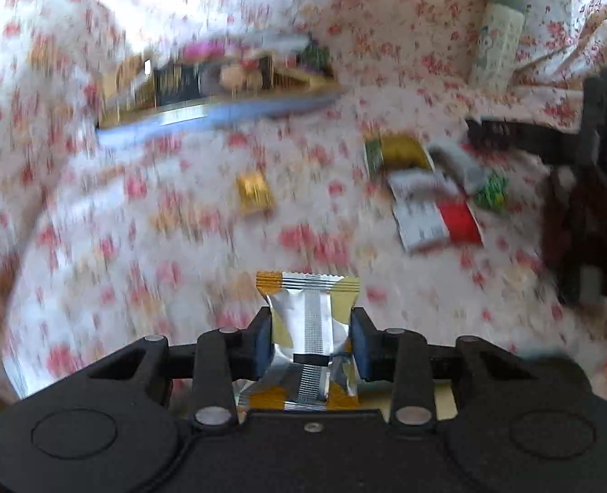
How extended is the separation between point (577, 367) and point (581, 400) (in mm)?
197

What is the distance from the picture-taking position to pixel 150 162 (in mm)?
332

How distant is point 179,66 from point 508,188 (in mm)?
383

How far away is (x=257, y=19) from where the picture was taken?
1.451 feet

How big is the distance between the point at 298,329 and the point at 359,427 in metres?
0.074

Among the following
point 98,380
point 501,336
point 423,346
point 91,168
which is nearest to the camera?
point 98,380

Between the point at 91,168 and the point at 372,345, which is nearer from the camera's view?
the point at 372,345

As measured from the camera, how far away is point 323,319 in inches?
5.27

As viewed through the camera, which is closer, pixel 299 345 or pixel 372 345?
pixel 372 345

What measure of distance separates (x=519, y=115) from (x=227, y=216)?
0.418m

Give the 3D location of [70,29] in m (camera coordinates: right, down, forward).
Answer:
(-0.308, -0.277, 0.294)

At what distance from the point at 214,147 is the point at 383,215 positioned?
0.624 ft

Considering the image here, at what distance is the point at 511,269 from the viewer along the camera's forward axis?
0.248 metres

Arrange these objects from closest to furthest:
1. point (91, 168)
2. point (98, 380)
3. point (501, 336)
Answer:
1. point (98, 380)
2. point (501, 336)
3. point (91, 168)

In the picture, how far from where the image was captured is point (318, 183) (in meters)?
0.309

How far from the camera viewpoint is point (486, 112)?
15.20 inches

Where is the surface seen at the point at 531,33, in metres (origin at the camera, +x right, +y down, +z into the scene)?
(0.368, -0.344, 0.376)

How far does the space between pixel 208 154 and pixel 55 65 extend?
0.245 metres

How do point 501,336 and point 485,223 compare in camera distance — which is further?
point 485,223

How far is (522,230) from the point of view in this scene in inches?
10.69

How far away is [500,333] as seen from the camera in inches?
8.42

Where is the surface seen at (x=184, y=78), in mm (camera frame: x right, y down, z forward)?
(-136, -187, 332)

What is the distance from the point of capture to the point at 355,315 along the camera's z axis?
5.03 inches
